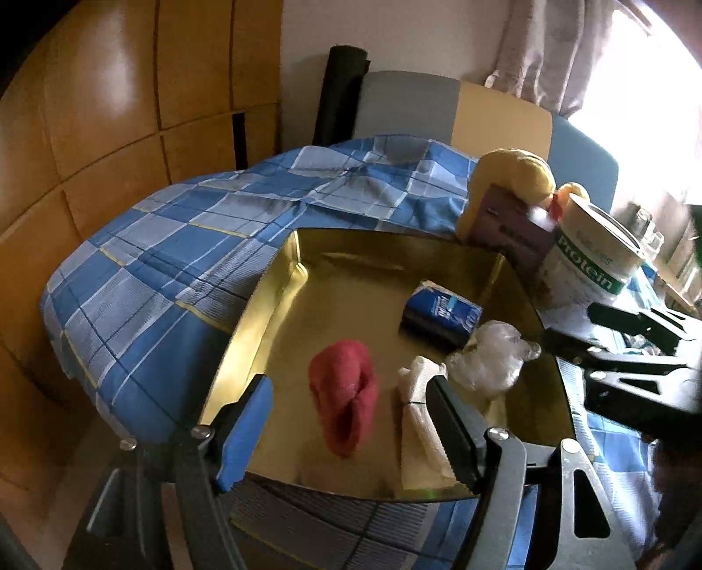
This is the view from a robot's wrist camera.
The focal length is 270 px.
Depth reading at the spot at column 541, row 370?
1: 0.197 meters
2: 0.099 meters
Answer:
1
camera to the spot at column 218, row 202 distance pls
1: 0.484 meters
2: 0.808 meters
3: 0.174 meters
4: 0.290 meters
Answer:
1
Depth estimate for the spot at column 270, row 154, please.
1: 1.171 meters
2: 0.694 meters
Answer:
1
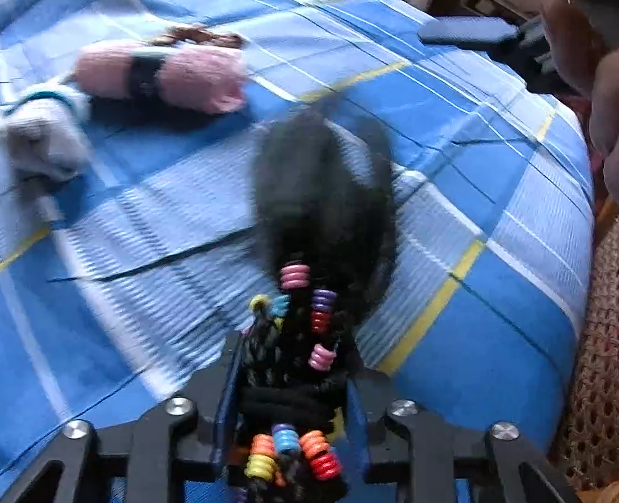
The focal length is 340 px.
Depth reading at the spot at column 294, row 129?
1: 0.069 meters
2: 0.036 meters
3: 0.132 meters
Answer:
3
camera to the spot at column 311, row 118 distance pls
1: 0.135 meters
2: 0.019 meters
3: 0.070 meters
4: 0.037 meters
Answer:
1
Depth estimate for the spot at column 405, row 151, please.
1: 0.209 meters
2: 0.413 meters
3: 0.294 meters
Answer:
1
